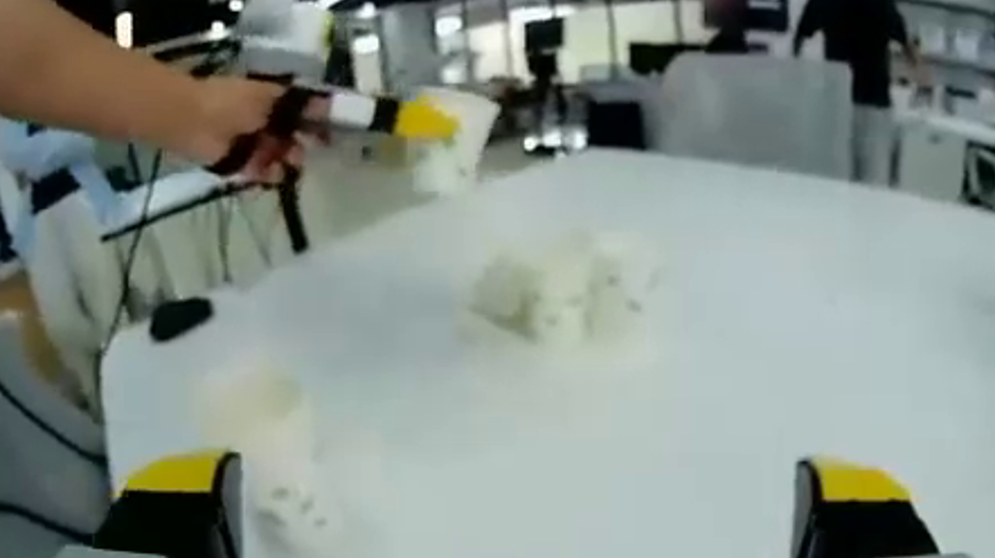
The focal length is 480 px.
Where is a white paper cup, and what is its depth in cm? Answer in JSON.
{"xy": [440, 165], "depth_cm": 37.0}
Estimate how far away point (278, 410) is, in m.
0.23
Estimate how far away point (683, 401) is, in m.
0.34
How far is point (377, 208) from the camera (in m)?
3.91
